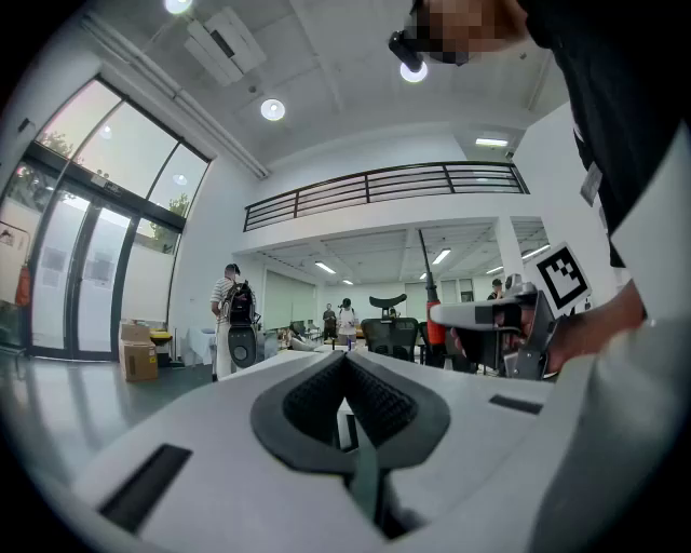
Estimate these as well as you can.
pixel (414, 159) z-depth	2.8m.
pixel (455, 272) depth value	5.5m.
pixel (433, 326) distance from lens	0.2m.
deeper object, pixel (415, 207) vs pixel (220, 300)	Pixel (415, 207).
